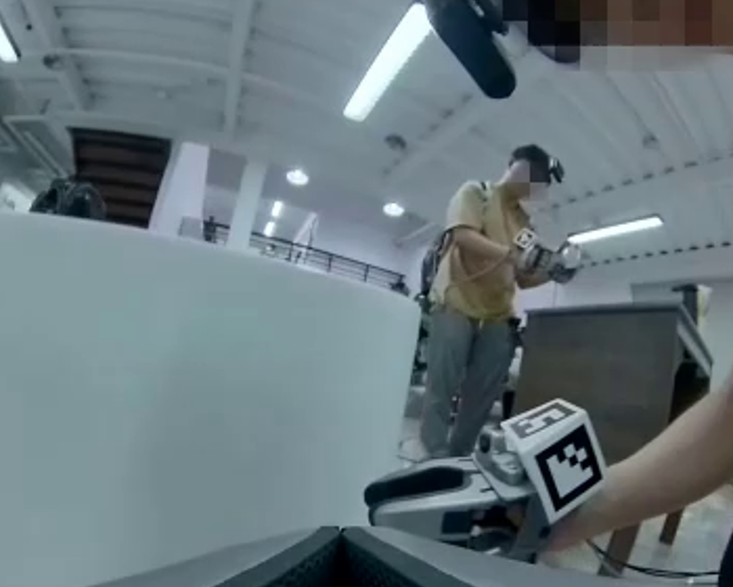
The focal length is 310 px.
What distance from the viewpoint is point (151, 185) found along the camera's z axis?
12.180ft

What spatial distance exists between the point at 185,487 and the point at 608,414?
949 millimetres

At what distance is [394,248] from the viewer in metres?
6.008

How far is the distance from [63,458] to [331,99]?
11.177ft

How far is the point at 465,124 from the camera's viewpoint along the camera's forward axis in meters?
2.794

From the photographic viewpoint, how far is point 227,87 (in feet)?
8.509

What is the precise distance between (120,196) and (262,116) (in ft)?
7.544

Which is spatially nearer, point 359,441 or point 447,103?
point 359,441

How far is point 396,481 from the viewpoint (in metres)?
0.246

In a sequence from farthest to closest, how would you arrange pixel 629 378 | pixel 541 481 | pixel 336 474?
pixel 629 378 → pixel 336 474 → pixel 541 481

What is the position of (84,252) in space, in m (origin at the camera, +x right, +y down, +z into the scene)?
(-0.263, -0.054, 0.243)

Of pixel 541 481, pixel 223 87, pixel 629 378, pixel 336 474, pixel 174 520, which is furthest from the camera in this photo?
pixel 223 87

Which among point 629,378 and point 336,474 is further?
point 629,378

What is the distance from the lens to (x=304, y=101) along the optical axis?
9.871 feet

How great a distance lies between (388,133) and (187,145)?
2326 mm

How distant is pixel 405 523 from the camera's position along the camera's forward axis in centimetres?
19.8

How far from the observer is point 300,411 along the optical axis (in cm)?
31.9

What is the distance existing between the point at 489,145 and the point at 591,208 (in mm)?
1561

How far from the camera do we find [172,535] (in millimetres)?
233

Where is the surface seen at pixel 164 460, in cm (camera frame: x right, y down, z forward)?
(-20.2, 15.7, 24.6)

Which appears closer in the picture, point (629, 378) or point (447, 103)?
point (629, 378)

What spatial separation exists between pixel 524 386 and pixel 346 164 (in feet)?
11.616

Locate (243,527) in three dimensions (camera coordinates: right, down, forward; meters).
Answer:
(-0.136, 0.256, 0.272)
